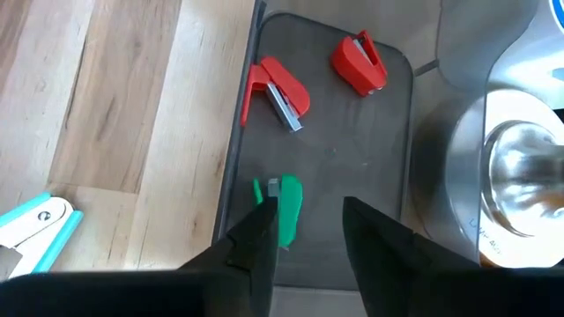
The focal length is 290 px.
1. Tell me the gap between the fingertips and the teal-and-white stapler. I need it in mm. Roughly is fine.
About 130 millimeters
